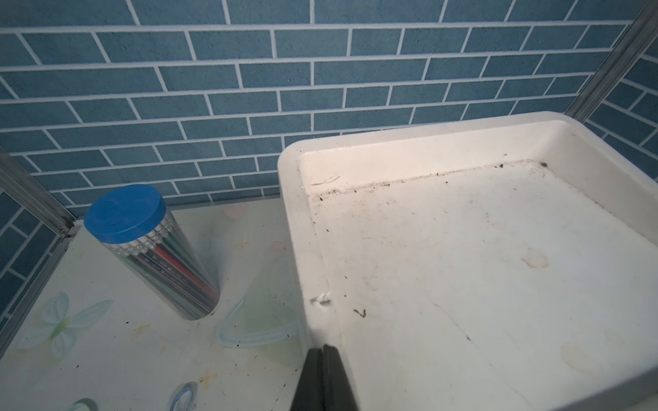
(1) side-to-side offset of the blue-lidded pencil canister at (129, 219) from fingertips
Give it in millimeters.
Solution: left 188
(2) How far away does the blue-lidded pencil canister at (129, 219) sit from the point where this was shot, in millimeters?
Solution: 225
